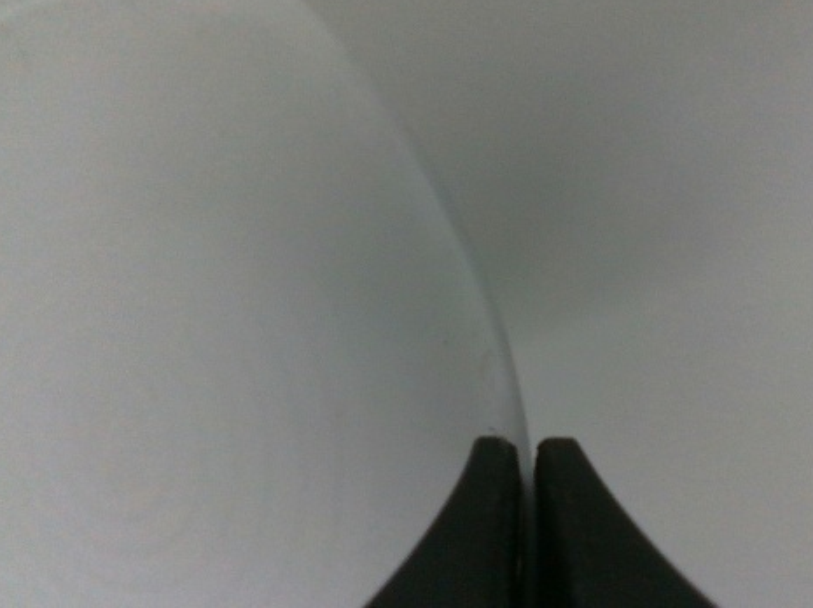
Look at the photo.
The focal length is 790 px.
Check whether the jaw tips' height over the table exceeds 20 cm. No
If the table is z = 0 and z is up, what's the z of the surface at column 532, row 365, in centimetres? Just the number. 0.0
